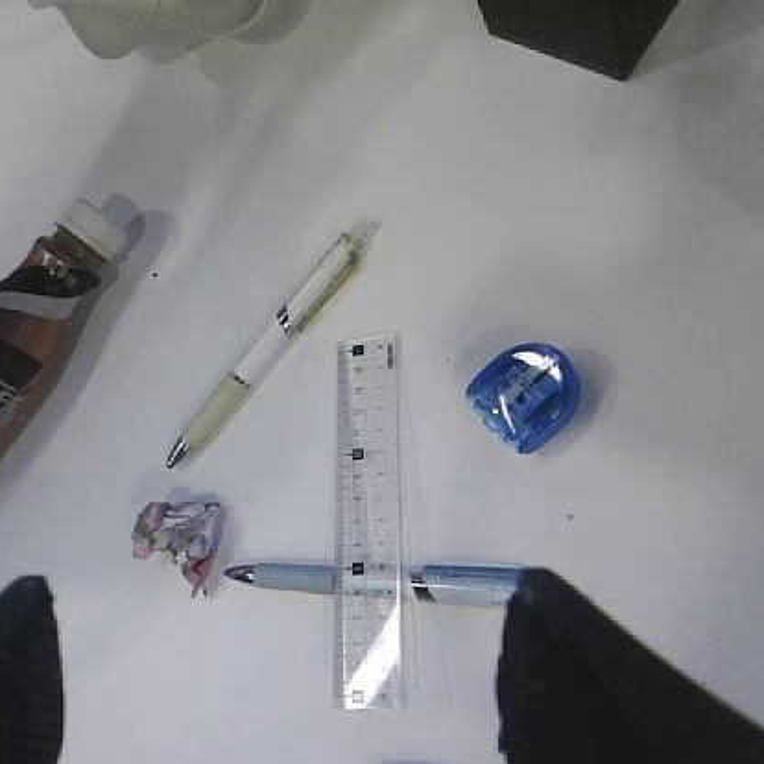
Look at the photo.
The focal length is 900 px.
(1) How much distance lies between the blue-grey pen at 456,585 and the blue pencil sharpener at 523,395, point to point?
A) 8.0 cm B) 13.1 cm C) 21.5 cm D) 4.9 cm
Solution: A
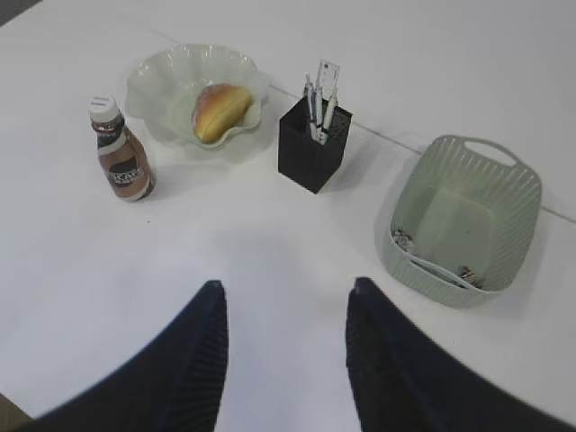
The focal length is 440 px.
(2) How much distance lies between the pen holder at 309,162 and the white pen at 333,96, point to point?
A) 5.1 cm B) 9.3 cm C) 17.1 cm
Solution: B
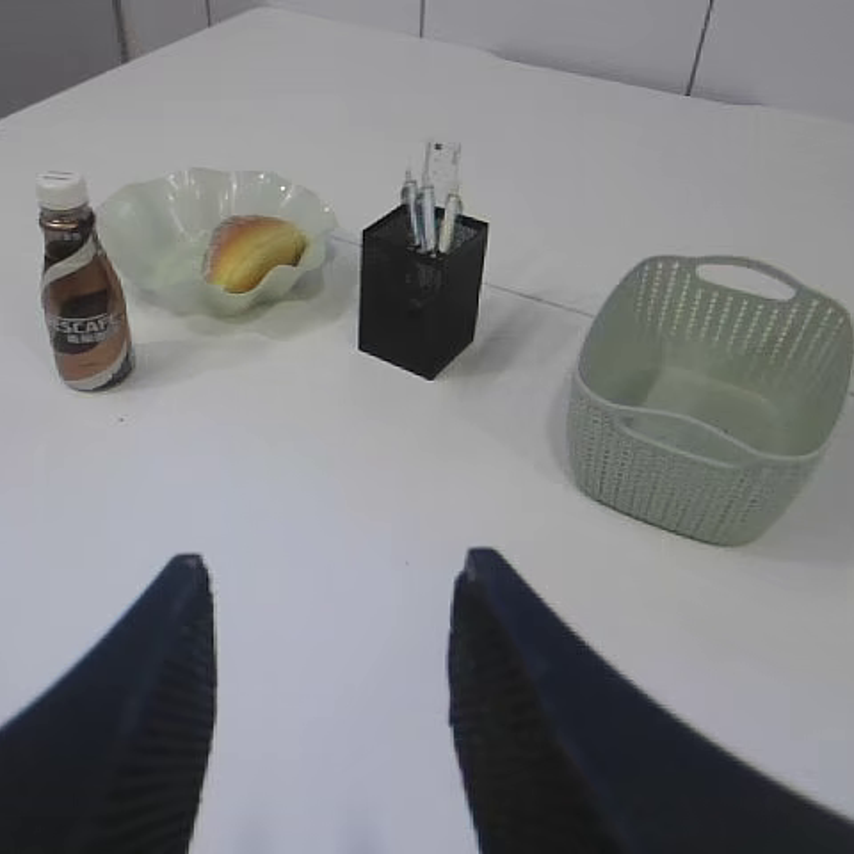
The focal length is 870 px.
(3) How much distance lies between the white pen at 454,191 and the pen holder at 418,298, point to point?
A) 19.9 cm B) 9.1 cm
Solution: B
